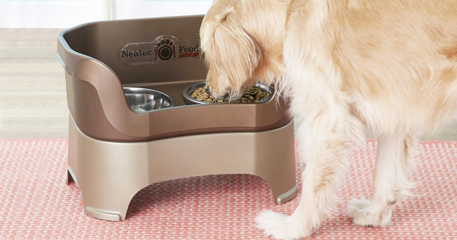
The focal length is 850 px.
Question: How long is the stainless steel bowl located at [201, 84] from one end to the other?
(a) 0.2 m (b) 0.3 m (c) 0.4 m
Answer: a

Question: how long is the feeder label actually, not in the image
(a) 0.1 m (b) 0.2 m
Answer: b

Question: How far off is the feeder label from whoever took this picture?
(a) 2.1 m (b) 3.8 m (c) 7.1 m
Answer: a

